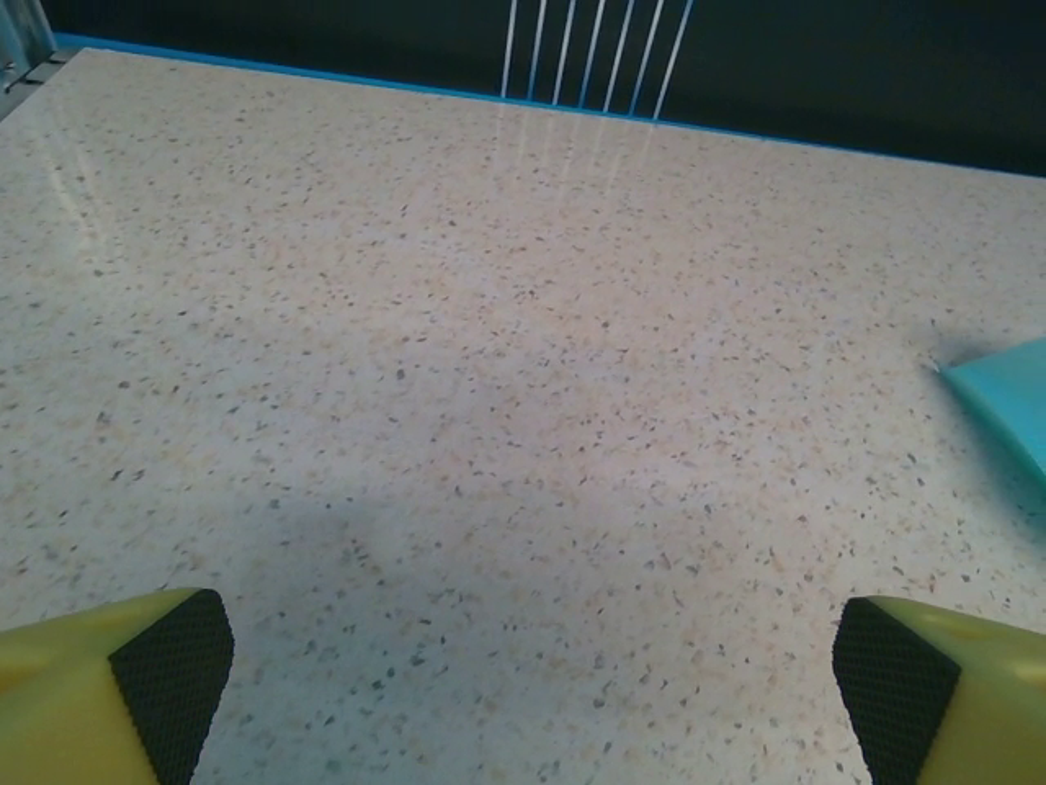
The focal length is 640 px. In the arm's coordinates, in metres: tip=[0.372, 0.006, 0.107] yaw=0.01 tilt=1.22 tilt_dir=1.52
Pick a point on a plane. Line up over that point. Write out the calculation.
Plane: at (1012, 398)
Where the gripper would land: (473, 773)
Gap right in the picture ≈ 0.214 m
Gap up in the picture ≈ 0.142 m
Picture right, in the arm's axes = (cos(yaw), sin(yaw)) = (cos(0.01), sin(0.01)) = (1.000, 0.010)
Picture up, in the arm's axes = (-sin(yaw), cos(yaw)) = (-0.010, 1.000)
Move = gap right × picture right + gap up × picture up = 0.214 × (1.000, 0.010) + 0.142 × (-0.010, 1.000) = (0.213, 0.144) m
Goal = tip + move = (0.372, 0.006) + (0.213, 0.144) = (0.585, 0.150) m
Distance to move = √(0.213² + 0.144²) = 0.257 m
Lined up to begin with (within 0.02 m)? 0.257 ≥ 0.02, so no
